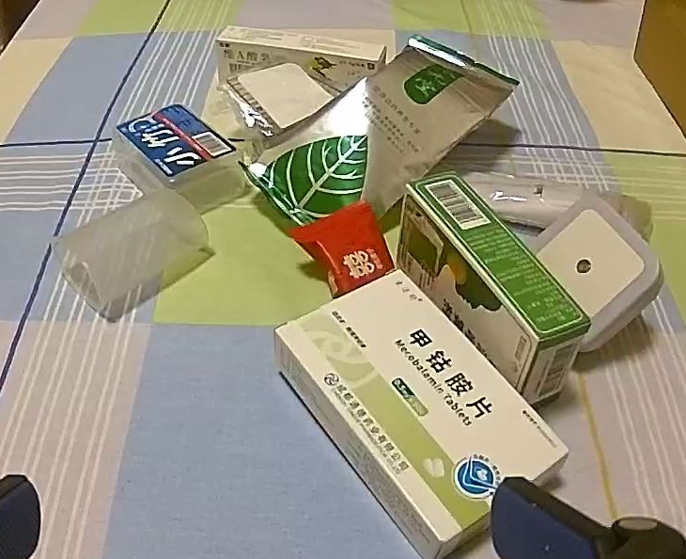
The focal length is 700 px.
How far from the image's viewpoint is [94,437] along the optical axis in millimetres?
311

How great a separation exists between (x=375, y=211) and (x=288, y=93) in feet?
0.385

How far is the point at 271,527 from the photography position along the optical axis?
284mm

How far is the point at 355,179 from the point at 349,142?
0.023 metres

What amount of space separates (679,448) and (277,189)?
0.264 metres

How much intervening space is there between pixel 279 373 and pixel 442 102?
20.0 cm

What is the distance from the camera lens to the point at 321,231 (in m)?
0.378

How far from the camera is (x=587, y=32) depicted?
0.633 meters

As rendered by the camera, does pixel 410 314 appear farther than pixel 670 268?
No

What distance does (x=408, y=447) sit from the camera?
0.279 m

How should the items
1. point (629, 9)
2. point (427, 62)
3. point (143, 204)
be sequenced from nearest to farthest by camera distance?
1. point (143, 204)
2. point (427, 62)
3. point (629, 9)

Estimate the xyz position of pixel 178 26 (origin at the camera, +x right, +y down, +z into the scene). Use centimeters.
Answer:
(-14.9, -23.7, 61.3)

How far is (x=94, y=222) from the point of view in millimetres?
375

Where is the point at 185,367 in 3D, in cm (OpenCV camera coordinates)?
(-7.8, 4.3, 34.2)

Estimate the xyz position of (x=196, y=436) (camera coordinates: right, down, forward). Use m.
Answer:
(-0.067, 0.072, 0.314)

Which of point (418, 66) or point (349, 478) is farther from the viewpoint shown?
point (418, 66)

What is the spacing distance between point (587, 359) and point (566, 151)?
19.1 cm

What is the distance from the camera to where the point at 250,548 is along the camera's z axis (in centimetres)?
27.6

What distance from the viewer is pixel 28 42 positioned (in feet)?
1.992

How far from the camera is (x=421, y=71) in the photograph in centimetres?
43.1

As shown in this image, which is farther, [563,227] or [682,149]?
[682,149]

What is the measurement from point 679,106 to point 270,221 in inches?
13.84

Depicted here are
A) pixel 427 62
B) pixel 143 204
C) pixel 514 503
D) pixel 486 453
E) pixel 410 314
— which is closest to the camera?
pixel 514 503
